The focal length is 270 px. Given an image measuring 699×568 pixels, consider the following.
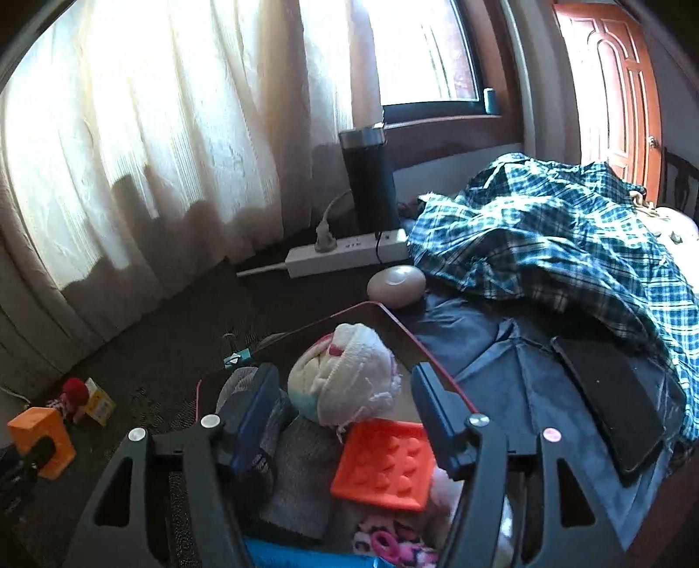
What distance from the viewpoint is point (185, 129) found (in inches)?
11.90

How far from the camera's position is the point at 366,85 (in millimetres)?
395

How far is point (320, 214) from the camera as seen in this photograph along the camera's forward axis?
541mm

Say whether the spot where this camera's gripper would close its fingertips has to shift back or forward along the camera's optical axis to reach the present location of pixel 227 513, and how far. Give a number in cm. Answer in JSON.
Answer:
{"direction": "back", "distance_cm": 8.7}

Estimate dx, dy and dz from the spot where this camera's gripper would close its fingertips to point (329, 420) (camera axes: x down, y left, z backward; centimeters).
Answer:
(3.2, 0.9, -0.8)

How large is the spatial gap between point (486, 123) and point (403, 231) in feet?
2.27

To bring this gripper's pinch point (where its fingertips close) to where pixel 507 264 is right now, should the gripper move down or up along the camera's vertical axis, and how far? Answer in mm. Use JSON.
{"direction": "up", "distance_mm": 74}

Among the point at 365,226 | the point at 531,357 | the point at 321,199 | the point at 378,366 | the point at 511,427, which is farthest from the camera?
the point at 321,199

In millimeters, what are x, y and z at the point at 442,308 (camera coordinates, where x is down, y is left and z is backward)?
(12, -109, -284)

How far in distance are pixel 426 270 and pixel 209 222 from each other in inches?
14.49

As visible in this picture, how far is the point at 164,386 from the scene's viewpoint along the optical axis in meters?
0.28

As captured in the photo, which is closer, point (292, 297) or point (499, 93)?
point (292, 297)

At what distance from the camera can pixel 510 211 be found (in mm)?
333

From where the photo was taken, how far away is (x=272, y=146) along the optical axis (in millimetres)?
383

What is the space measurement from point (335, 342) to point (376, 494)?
0.09 meters

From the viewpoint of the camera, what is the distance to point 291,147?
0.40m

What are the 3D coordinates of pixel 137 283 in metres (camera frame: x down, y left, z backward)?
(-0.027, 0.383, -0.390)

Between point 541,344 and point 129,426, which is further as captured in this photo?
point 129,426

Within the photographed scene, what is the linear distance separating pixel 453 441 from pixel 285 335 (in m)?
0.17

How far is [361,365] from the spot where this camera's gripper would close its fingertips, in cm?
1.2

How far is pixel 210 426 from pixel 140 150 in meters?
0.48

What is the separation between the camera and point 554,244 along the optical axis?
220 millimetres

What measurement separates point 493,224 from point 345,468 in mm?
343

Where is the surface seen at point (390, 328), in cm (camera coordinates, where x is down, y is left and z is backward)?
(2.6, -4.0, -22.7)

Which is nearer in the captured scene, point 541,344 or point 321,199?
point 541,344

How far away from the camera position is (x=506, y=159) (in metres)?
0.57

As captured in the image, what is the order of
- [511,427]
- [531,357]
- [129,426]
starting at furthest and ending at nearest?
[129,426]
[531,357]
[511,427]
